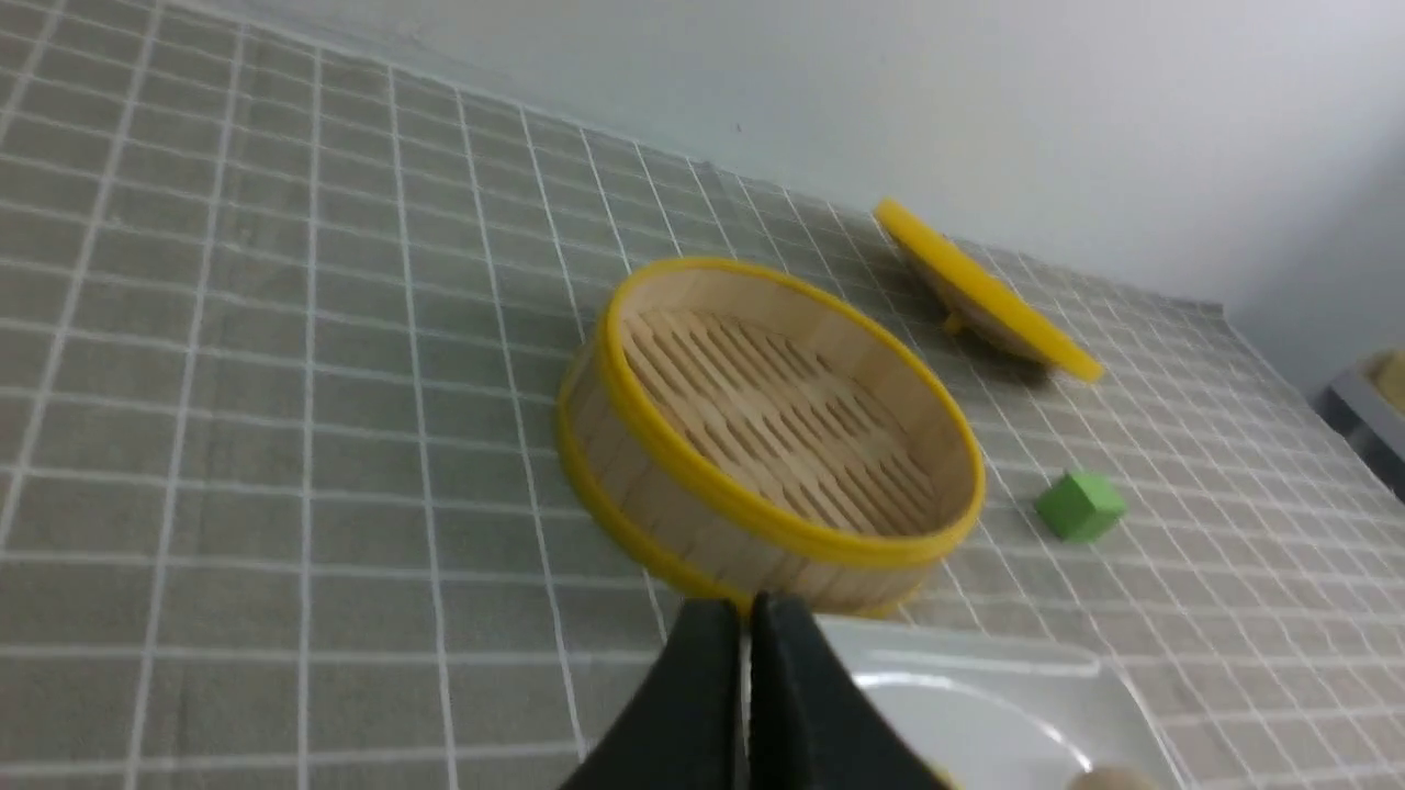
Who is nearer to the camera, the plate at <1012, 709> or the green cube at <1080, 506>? The plate
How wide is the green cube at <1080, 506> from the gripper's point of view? Roughly 4.6 cm
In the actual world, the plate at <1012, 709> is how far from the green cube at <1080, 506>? Roughly 16.1 cm
